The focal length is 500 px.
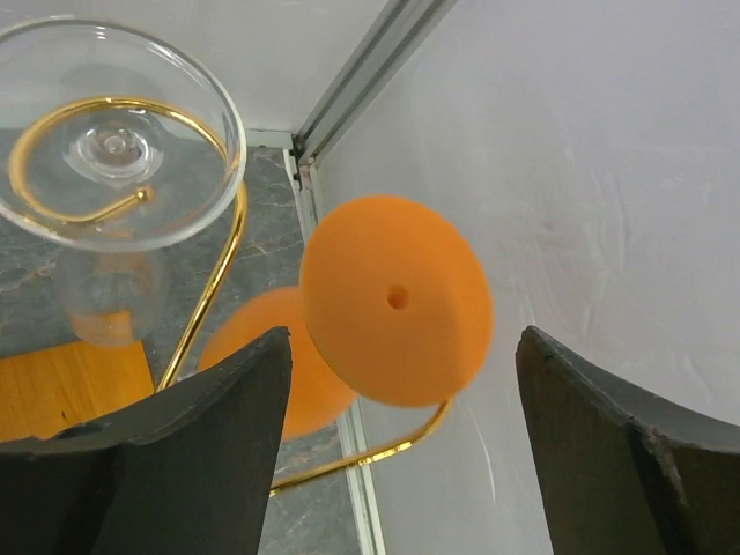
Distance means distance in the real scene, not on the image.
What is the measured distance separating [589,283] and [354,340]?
0.189 meters

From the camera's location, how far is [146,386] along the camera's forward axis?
0.418 metres

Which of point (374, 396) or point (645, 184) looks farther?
point (645, 184)

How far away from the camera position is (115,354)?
41.4cm

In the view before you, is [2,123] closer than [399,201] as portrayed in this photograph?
Yes

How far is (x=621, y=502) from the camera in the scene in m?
0.074

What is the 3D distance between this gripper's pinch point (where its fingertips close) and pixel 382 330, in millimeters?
15

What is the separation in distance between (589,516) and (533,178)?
0.266 meters

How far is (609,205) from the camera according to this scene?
10.72 inches

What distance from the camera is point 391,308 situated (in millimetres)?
168

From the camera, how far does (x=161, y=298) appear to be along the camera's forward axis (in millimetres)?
452

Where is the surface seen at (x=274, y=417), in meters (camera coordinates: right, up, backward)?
(-0.024, -0.035, -0.128)

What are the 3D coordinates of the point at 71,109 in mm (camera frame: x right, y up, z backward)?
(-80, 45, -141)

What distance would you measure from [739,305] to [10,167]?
276 mm

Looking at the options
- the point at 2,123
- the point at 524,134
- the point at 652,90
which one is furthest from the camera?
the point at 524,134

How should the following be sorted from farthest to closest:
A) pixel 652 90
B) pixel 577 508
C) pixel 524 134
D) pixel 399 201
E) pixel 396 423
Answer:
pixel 396 423 > pixel 524 134 > pixel 652 90 > pixel 399 201 > pixel 577 508

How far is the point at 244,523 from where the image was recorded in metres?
0.107

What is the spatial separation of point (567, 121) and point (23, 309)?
0.427 meters

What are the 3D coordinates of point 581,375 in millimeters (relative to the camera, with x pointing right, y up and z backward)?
(44, -20, -99)

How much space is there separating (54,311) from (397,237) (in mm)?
365

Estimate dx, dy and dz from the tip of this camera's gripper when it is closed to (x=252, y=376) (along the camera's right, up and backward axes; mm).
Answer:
(-36, -4, 37)

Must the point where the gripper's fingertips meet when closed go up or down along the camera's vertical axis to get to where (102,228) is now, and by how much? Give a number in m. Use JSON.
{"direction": "up", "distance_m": 0.030}

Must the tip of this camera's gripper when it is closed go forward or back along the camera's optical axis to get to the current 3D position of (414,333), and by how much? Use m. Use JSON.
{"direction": "forward", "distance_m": 0.019}

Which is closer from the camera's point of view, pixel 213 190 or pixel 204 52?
pixel 213 190

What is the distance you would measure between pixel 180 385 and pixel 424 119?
1.197 feet

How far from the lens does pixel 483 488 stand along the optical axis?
387 mm

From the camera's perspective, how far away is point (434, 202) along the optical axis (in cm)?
41.7
